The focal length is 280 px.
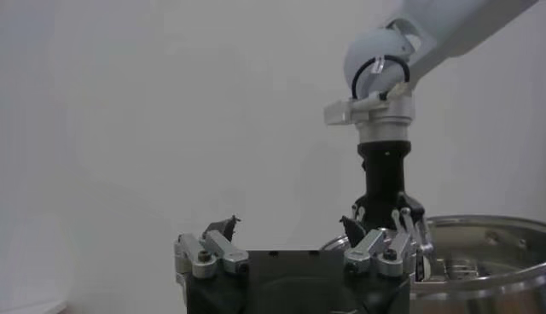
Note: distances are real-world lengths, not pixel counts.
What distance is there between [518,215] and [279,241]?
64.5 centimetres

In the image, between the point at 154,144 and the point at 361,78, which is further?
the point at 154,144

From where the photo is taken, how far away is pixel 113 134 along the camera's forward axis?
26.92 inches

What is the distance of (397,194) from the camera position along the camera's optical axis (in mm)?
354

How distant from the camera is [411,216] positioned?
327mm

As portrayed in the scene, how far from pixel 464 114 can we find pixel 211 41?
70.0 centimetres

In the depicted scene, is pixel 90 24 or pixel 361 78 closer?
pixel 361 78

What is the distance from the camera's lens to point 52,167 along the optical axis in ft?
2.212

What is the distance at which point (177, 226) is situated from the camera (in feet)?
2.261

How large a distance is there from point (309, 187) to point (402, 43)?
438 mm

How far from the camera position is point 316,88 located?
2.354 ft

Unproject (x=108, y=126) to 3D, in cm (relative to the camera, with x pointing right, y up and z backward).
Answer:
(-40.2, 8.5, -68.3)

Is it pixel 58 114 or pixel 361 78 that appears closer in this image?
pixel 361 78

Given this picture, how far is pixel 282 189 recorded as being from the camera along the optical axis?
2.315 feet

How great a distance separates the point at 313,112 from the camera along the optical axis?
71.6 centimetres

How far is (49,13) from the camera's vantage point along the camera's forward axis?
672 millimetres

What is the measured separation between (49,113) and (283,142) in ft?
1.875

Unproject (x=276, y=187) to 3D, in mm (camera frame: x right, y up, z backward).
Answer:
(9, -64, -705)

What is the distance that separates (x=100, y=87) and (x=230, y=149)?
35.2cm

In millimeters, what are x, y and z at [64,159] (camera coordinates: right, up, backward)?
(-506, 6, -676)

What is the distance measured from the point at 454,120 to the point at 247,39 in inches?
23.22
